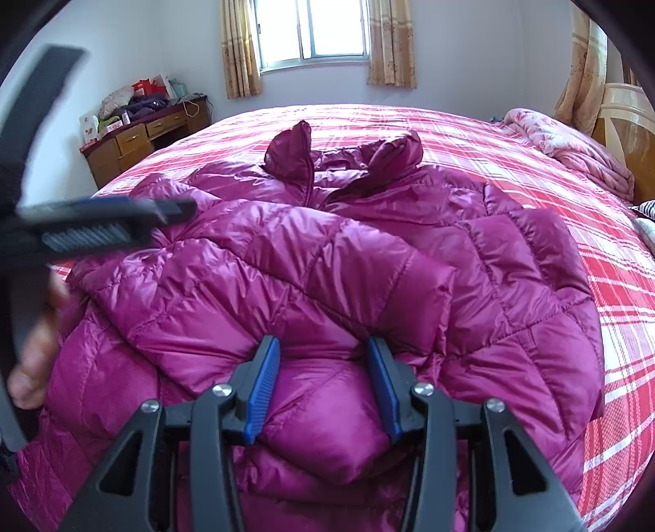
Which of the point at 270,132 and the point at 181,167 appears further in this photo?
the point at 270,132

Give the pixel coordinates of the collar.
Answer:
[344,164]

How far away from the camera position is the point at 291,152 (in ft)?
0.76

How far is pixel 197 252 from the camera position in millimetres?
131

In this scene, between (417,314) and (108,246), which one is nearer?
(108,246)

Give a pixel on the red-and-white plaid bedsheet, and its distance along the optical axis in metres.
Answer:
[511,143], 0.520 metres

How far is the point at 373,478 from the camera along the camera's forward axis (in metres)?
0.07

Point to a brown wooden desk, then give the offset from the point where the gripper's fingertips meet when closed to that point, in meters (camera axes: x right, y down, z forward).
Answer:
(136, 143), offset (-1.321, -1.014, 1.097)

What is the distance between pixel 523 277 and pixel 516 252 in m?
0.02

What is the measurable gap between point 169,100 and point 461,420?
8.332 ft

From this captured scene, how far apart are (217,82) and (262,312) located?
257.2 cm

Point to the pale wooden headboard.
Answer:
[625, 109]

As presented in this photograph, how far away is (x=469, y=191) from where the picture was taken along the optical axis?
7.57 inches

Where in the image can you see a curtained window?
(315, 31)

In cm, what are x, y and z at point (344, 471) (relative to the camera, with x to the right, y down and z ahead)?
(0.8, 6.4, 6.6)

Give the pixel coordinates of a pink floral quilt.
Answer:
(573, 147)

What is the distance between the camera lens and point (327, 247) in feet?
0.42

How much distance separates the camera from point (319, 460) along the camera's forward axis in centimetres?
6.9

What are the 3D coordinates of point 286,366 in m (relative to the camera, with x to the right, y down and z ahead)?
(-0.016, 0.040, 0.111)

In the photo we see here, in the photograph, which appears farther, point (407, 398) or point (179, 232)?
point (179, 232)

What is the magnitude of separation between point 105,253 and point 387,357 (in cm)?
11.8

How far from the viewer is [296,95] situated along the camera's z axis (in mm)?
1677

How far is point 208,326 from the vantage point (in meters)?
0.11
